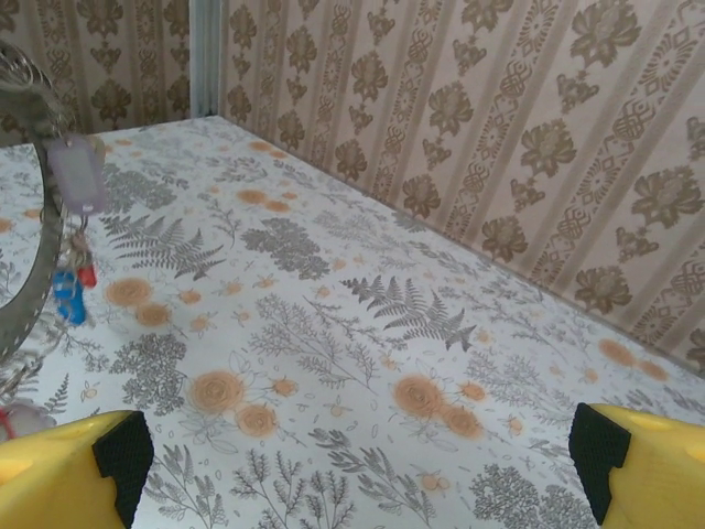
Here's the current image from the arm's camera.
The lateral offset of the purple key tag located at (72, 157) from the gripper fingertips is 14.7 centimeters to the left.
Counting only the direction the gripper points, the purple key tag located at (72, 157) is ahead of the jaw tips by 15.5 centimeters.
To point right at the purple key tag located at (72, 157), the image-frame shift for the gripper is up.
